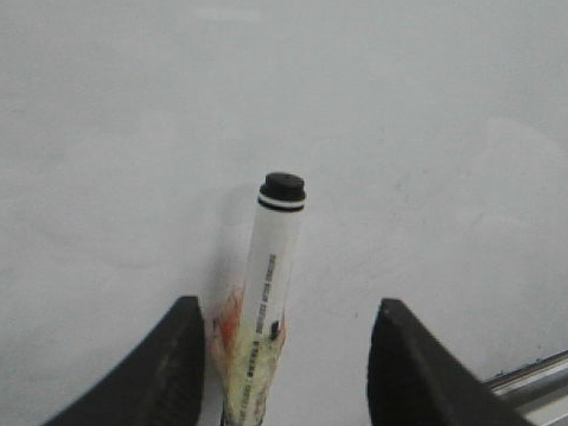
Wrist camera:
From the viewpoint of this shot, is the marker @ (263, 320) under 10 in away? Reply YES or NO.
YES
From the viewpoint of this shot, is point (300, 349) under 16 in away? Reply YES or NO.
YES
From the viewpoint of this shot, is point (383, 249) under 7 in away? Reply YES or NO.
NO
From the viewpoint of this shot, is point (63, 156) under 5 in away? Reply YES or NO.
NO
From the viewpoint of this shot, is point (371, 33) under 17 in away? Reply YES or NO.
YES
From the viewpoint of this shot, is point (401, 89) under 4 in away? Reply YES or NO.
NO
